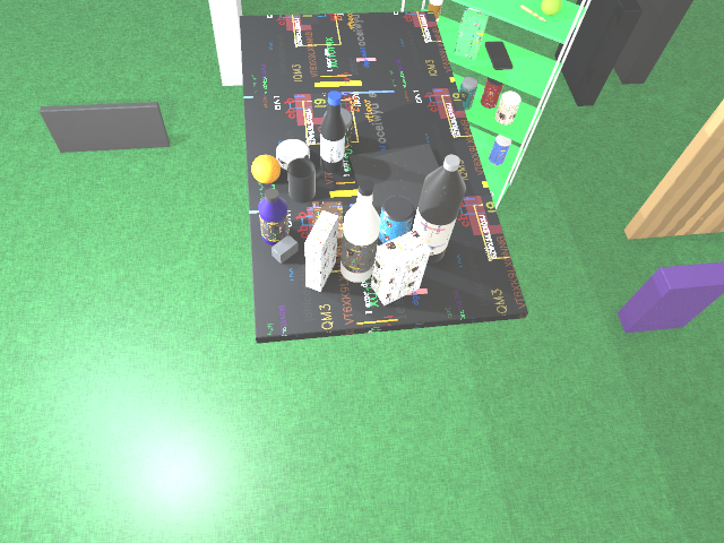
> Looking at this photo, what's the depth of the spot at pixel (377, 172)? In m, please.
1.52 m.
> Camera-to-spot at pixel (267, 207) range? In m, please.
1.30 m.
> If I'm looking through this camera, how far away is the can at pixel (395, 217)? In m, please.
1.33 m.
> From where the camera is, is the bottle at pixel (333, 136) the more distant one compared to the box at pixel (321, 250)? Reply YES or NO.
YES.
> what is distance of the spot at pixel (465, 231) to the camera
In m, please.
1.46 m.
